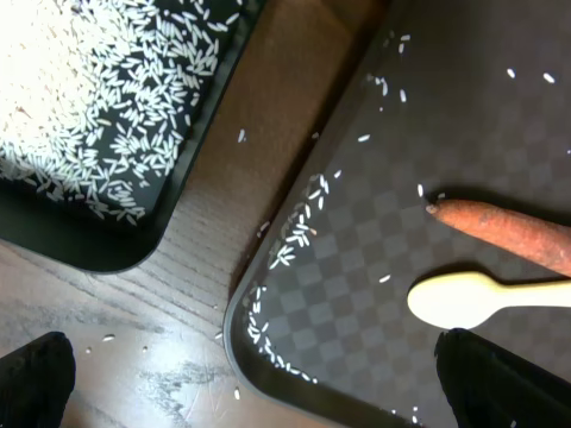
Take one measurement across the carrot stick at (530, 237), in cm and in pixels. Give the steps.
True span ≈ 2.2 cm
Opposite edges: (526, 257), (536, 218)
Apparent span = √((536 − 526)² + (257 − 218)²) = 40 px
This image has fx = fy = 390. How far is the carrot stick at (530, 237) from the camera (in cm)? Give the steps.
Distance from the camera = focal length × true span / apparent span = 390 × 2.2 / 40 = 21.5 cm
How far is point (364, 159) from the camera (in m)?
0.196
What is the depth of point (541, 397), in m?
0.062
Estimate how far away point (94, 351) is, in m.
0.210
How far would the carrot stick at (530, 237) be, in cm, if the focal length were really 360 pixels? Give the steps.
Distance from the camera = focal length × true span / apparent span = 360 × 2.2 / 40 = 19.8 cm
